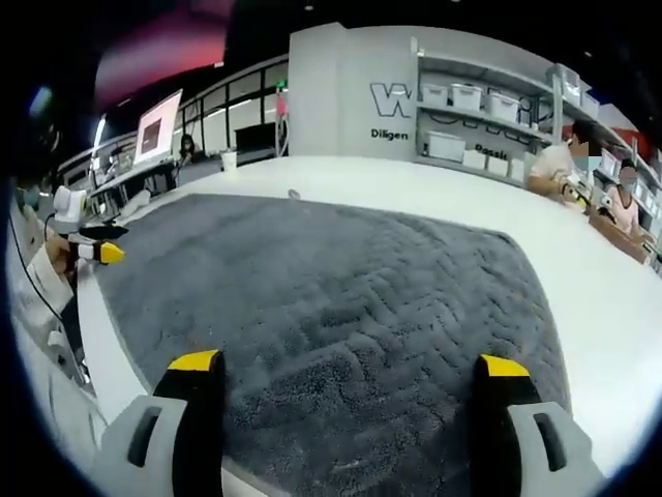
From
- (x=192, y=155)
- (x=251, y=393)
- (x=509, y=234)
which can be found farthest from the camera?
(x=192, y=155)

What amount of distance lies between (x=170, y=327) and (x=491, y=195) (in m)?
0.722

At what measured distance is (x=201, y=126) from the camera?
3798 mm

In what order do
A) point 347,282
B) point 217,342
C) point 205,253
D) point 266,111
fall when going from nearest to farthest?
point 217,342, point 347,282, point 205,253, point 266,111

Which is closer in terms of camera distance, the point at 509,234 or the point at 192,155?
the point at 509,234

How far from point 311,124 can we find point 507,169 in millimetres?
2452

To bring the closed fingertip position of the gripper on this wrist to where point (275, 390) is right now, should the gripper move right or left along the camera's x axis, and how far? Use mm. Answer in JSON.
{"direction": "left", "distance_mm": 46}

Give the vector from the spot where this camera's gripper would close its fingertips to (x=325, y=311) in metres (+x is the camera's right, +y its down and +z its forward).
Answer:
(-0.023, -0.018, 0.019)

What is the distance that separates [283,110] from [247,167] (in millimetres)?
2117

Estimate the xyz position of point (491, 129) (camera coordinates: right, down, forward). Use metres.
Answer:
(1.778, -1.513, 1.831)

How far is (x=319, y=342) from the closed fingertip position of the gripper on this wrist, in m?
0.026

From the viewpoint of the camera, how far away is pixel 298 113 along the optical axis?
2429mm

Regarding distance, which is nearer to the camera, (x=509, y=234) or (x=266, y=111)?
(x=509, y=234)

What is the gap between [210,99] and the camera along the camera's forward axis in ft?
11.059

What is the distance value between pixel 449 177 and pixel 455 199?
0.319 metres

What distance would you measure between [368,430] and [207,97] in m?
5.960

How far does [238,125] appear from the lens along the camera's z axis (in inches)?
138.37

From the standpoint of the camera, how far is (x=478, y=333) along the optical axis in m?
0.121

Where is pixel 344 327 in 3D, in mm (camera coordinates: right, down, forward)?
(1, 45, 134)

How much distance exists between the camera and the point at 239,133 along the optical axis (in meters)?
3.284

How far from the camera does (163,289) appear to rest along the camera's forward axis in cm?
15.8

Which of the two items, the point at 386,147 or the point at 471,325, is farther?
the point at 386,147

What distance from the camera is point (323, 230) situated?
0.262m

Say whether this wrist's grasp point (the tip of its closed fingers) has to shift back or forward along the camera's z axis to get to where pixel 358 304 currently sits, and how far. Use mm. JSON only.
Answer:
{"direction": "forward", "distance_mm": 25}

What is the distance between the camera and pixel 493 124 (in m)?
1.646

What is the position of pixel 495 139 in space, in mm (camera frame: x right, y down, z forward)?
(1838, -1410, 1866)

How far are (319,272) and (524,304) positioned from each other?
0.616ft
